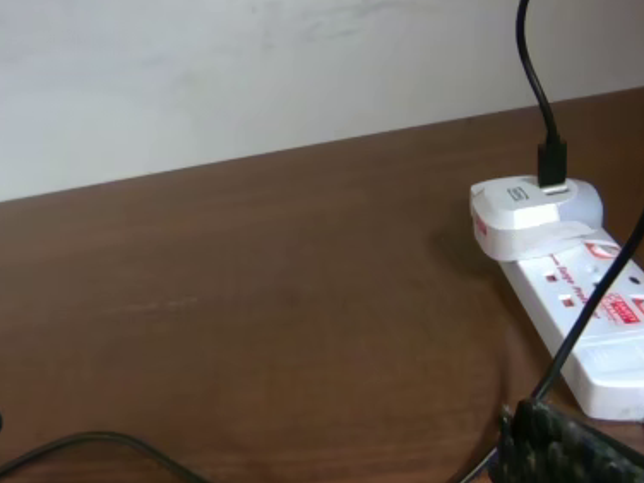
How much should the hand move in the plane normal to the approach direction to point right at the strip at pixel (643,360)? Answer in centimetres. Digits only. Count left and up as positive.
-18.7, -9.9
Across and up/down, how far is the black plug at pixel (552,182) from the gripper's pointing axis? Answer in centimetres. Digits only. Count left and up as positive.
-18.7, -5.1
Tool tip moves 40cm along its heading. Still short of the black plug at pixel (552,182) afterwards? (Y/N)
N
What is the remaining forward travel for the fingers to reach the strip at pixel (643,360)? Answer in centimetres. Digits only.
13.9
